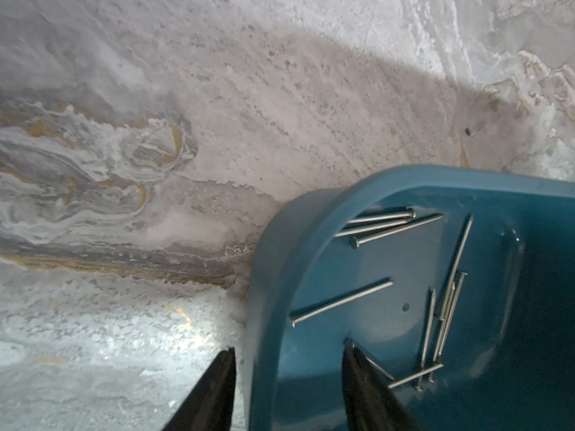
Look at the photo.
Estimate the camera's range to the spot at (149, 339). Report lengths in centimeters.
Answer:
~11.3 centimeters
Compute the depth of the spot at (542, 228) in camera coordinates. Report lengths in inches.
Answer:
~6.5 inches
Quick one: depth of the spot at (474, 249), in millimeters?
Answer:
~173 millimeters
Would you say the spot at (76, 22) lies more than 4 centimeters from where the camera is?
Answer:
yes
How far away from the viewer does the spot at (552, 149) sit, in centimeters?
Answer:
~19.4 centimeters
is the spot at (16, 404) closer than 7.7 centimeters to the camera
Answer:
no
